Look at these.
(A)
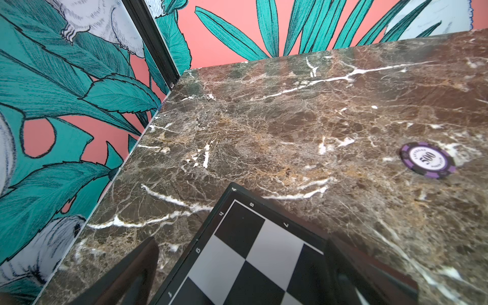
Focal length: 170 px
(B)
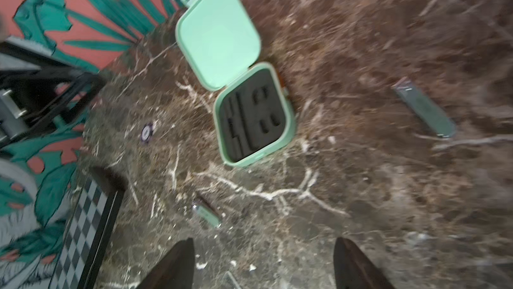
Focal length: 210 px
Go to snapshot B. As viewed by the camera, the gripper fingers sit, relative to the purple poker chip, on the right.
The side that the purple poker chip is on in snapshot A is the right.
